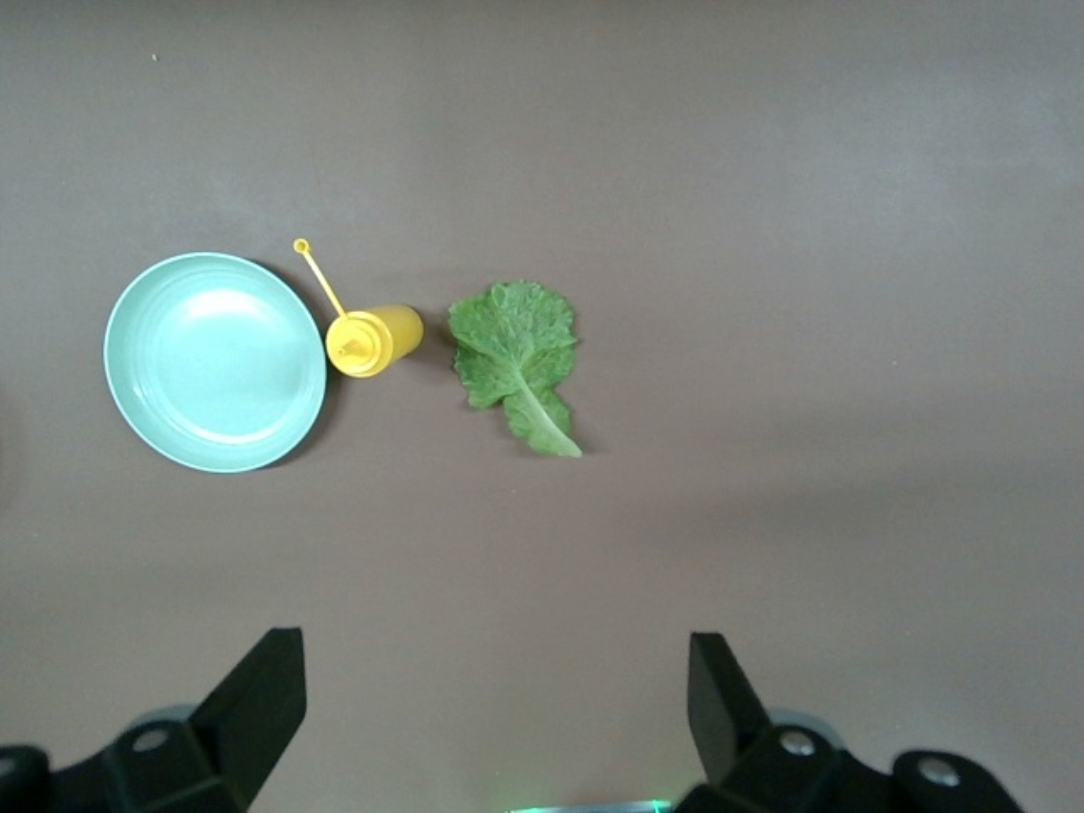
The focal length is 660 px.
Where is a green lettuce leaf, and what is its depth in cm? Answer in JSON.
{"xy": [517, 356], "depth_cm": 58.9}
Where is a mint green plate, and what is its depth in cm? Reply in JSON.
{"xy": [214, 359], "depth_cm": 60.3}
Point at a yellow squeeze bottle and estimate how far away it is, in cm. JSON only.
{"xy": [375, 339], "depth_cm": 45.8}
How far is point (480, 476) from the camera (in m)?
0.634
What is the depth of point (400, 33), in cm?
55.8
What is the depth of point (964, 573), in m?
0.658
